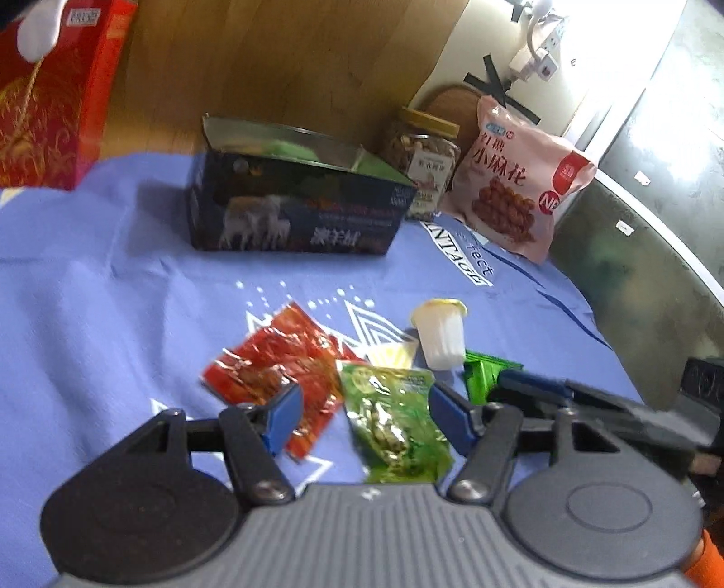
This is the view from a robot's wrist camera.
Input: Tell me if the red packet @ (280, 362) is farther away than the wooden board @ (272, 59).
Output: No
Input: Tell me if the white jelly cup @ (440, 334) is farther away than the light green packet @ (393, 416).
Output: Yes
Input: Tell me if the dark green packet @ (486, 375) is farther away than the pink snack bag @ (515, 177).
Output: No
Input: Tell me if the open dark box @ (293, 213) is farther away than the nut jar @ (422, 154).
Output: No
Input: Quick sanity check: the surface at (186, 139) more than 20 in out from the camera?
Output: No
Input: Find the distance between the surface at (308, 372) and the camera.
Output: Depth: 19.1 cm.
